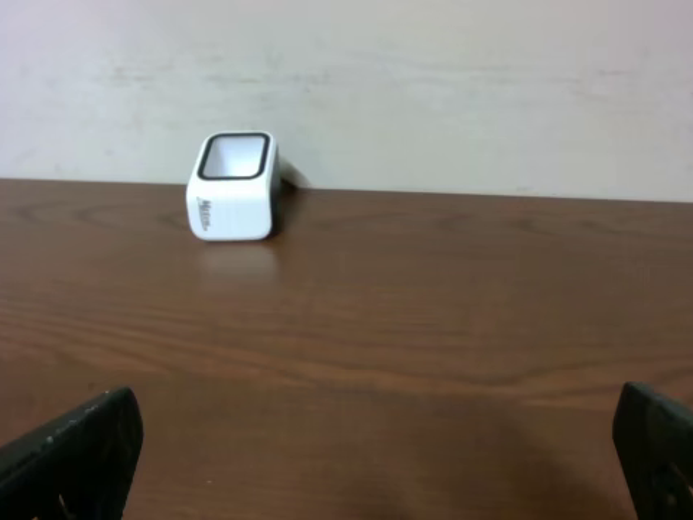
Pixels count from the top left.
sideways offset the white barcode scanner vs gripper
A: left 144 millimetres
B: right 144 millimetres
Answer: A
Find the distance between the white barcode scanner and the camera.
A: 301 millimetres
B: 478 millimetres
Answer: B
